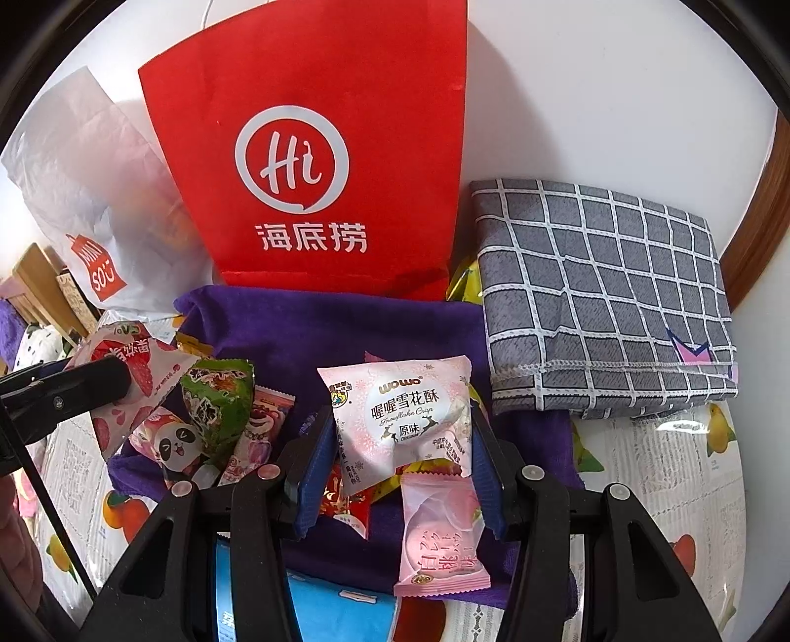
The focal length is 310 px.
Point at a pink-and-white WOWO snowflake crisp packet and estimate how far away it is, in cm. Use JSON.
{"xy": [399, 413], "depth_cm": 10.3}
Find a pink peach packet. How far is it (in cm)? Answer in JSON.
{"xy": [443, 518], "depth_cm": 13.9}
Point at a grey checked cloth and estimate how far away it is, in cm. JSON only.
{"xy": [607, 310], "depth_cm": 21.3}
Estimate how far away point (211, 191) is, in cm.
18.4
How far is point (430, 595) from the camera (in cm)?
12.0
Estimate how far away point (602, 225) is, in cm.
24.7
